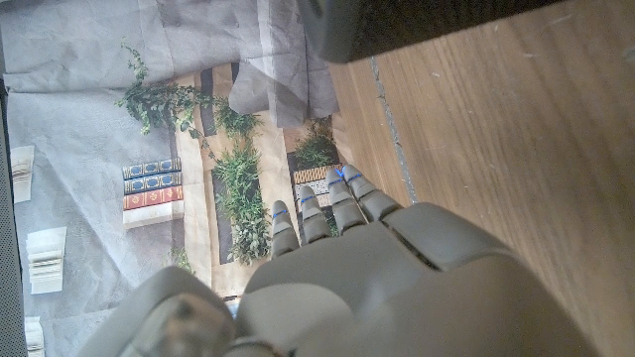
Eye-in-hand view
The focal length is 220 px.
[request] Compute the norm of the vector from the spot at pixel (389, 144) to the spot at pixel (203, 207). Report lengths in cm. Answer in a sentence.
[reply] The spot at pixel (203, 207) lies at a distance from the spot at pixel (389, 144) of about 43.8 cm.
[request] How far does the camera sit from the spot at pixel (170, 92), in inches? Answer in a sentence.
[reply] The distance from the camera to the spot at pixel (170, 92) is 21.8 in.
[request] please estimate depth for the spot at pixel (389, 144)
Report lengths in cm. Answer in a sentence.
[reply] The camera sees the spot at pixel (389, 144) at a depth of 29.7 cm.
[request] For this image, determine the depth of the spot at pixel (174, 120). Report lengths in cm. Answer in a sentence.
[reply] Relative to the camera, the spot at pixel (174, 120) sits at a depth of 53.9 cm.
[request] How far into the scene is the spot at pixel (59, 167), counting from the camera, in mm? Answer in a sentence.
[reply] The distance between the lens and the spot at pixel (59, 167) is 550 mm.
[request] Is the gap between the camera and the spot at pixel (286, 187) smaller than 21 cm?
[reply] No.
